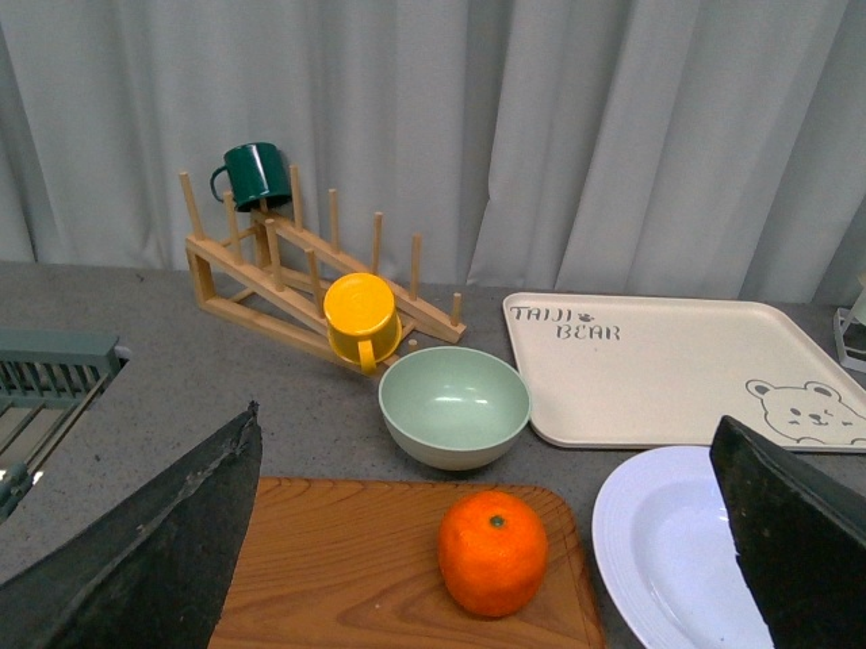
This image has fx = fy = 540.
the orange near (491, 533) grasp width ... 7.0 centimeters
